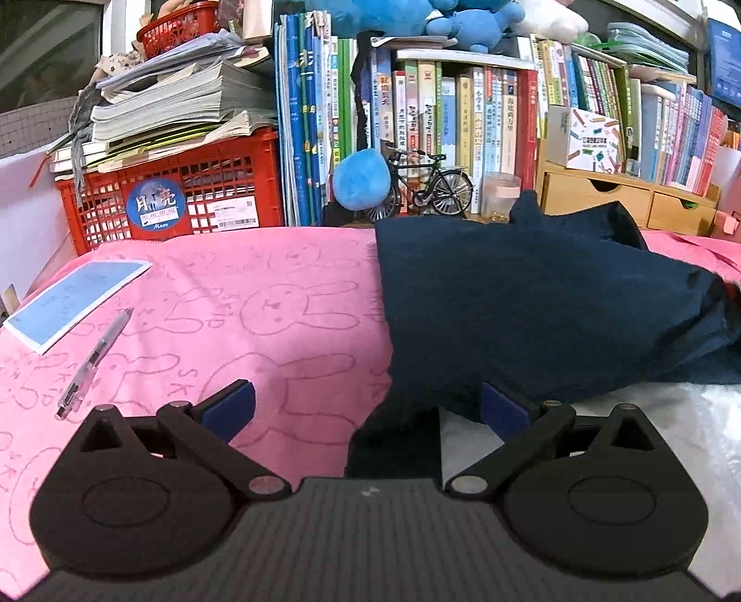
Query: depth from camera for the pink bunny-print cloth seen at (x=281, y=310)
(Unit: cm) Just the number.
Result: 27.1
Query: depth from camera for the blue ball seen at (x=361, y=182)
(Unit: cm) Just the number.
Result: 38.9
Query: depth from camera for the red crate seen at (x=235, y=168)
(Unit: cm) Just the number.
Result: 38.2
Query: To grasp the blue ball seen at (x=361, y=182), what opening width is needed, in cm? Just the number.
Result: 7.0
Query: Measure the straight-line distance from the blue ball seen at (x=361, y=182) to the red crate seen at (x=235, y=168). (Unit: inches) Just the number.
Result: 6.2
